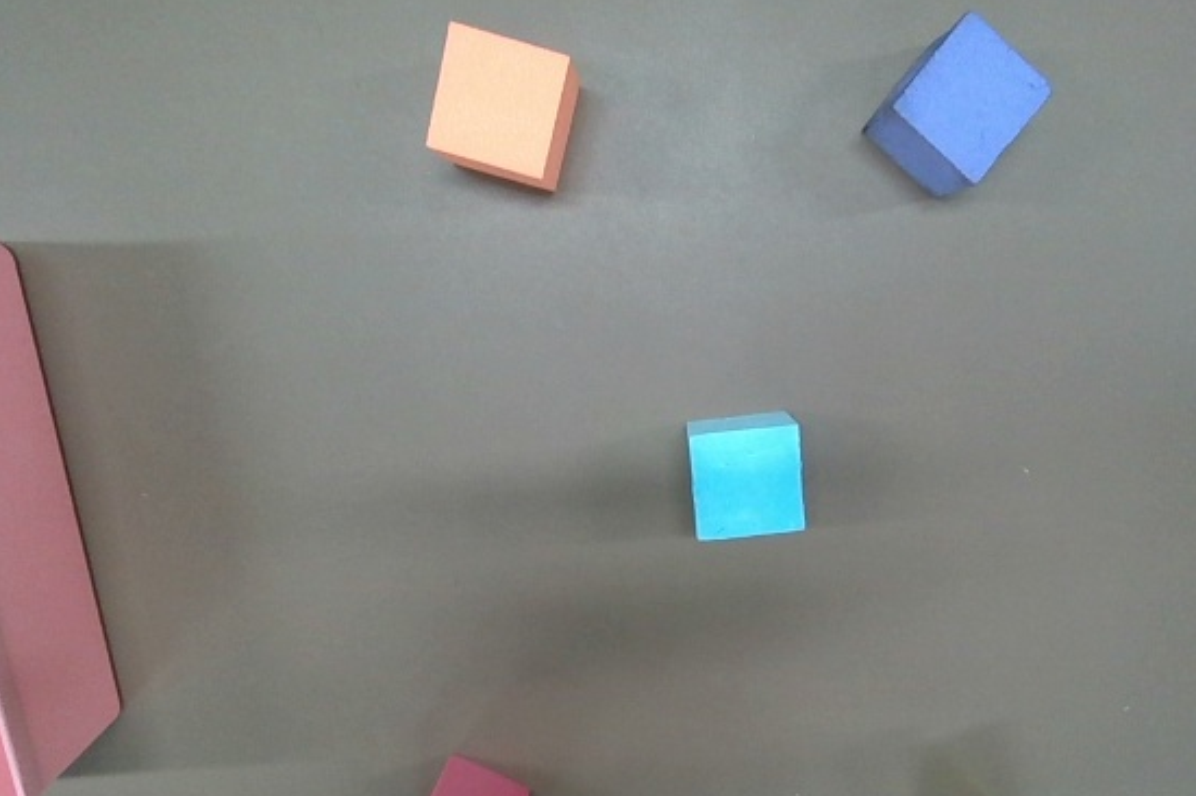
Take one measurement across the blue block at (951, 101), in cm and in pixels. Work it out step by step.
Real span ≈ 6.0 cm
Edge pixels: (913, 68), (1003, 147)
Span in the image = √((1003 − 913)² + (147 − 68)²) = 120 px
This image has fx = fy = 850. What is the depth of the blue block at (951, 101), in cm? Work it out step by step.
Distance = focal length × real span ÷ span in the image = 850 × 6.0 ÷ 120 = 42.5 cm
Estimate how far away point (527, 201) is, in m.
0.483
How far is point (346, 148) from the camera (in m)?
0.474
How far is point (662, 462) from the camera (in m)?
0.522
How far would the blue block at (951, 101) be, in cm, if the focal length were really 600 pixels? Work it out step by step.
Distance = focal length × real span ÷ span in the image = 600 × 6.0 ÷ 120 = 30.0 cm
